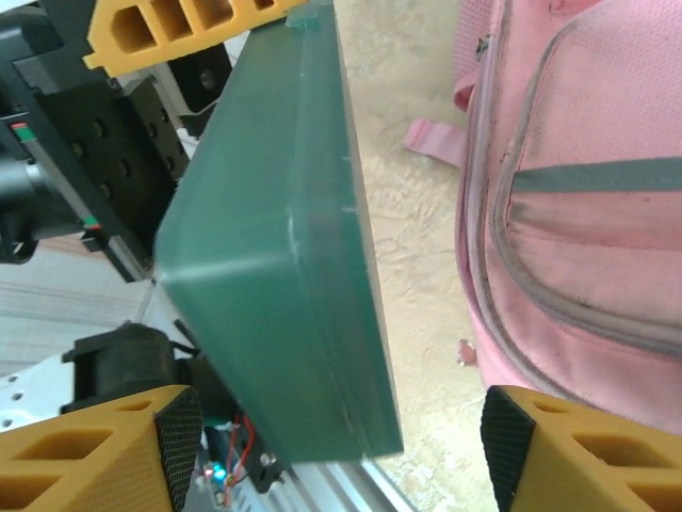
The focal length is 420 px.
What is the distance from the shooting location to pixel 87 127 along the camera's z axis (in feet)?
0.439

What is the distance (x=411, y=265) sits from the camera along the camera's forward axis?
0.313 m

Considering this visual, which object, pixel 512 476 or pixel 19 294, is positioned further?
pixel 19 294

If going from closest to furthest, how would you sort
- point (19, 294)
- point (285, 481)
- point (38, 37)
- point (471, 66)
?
point (38, 37), point (471, 66), point (285, 481), point (19, 294)

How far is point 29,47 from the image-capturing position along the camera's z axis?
0.365 feet

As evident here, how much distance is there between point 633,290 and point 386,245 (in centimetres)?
20.5

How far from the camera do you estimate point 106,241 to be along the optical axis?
15.4 centimetres

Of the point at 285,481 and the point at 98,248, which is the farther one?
the point at 285,481

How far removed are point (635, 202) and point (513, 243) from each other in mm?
45

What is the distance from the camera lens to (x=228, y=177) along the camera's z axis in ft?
0.209

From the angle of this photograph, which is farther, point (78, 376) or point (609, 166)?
point (78, 376)

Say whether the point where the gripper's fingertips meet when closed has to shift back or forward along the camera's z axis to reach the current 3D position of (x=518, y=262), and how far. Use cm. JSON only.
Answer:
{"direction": "forward", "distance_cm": 7.8}

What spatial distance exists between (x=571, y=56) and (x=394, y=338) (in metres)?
0.208

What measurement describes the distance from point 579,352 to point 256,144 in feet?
0.488

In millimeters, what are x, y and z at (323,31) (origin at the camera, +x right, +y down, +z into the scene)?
(-4, -57, 106)

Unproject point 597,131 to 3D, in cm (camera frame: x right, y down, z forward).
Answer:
(9.8, -4.6, 15.8)

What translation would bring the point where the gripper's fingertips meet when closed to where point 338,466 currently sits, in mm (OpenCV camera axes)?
(-1, 130, 228)

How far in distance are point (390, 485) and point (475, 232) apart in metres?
0.195

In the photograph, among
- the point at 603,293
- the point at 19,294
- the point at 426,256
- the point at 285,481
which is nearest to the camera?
the point at 603,293

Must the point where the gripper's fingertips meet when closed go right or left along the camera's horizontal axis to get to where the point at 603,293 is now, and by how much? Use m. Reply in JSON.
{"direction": "right", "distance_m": 0.093}

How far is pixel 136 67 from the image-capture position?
0.386 feet

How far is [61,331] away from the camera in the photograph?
61.9 cm

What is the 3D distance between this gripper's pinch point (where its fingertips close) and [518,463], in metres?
0.037

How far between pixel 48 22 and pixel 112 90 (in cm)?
3.1

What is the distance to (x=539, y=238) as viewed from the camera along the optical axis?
16.8cm

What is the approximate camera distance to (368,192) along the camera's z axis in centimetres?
36.3

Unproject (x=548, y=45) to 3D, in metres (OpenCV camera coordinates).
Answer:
(0.090, -0.089, 0.179)
